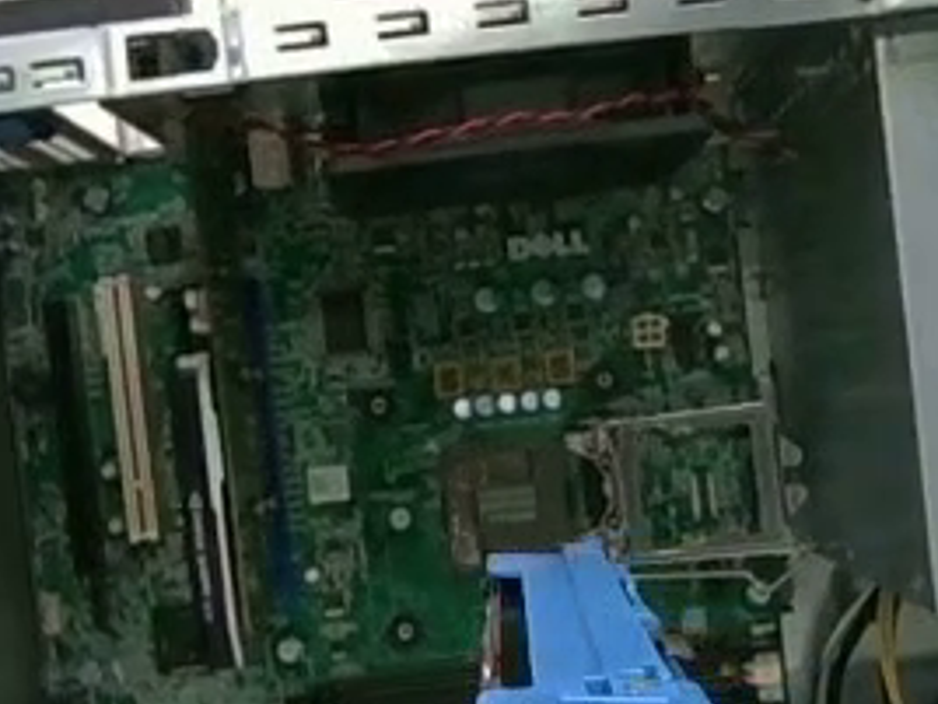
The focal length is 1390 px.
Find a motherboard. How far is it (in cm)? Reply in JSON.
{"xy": [302, 401], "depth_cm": 45.9}
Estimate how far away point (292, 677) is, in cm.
45.8
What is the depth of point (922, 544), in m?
0.327
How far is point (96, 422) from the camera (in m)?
0.453
